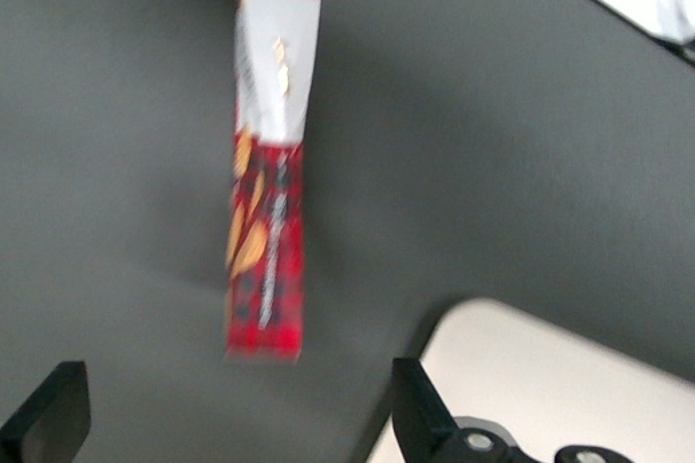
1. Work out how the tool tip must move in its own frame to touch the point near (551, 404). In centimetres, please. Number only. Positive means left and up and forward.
[-24.5, -16.3, 24.3]
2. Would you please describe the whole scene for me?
The camera looks at a plain grey surface, and the picture is somewhat blurred. A narrow white and red packet extends down from the top edge, while black gripper parts show along the bottom. A pale object with a rounded corner fills the lower right, and a bit of something white and black shows in the top right corner.
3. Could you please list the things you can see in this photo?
A snack-style packet, a pale round-cornered object, black gripper parts, and part of a white and black item at the top right, all over a grey surface.
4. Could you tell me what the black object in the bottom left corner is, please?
A gripper finger
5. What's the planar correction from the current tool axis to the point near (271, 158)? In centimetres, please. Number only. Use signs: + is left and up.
[-1.1, 5.3]
